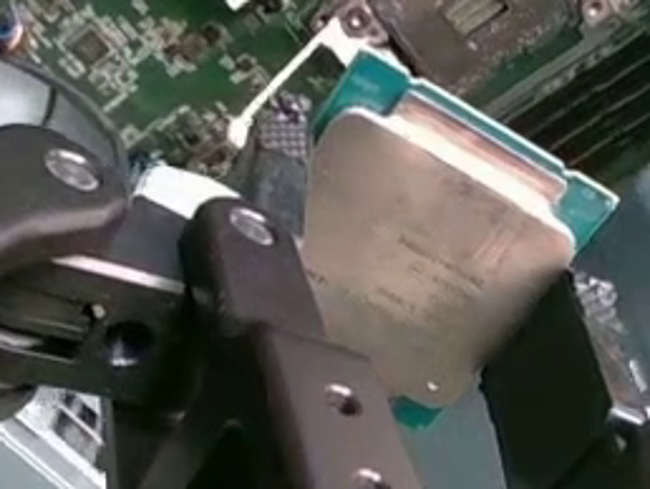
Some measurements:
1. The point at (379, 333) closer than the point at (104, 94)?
yes
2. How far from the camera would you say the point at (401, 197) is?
13.9 centimetres
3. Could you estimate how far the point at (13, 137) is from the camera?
10.6 centimetres
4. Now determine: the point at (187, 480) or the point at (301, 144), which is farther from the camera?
the point at (301, 144)
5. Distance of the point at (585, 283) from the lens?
14.7 centimetres
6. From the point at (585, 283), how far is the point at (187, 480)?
7.7 centimetres
